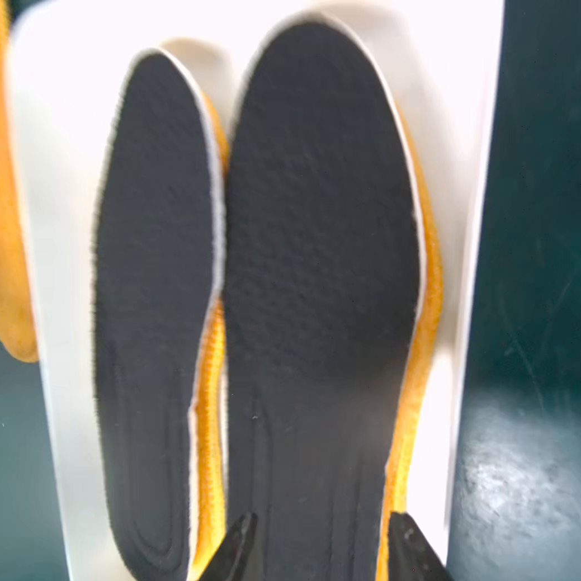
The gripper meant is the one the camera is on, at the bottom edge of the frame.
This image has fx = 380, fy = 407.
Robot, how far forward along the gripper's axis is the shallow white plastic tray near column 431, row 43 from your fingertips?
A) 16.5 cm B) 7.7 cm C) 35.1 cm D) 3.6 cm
B

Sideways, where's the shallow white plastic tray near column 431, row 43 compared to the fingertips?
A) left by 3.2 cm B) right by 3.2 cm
B

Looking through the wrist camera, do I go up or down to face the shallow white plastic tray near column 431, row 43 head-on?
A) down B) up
B

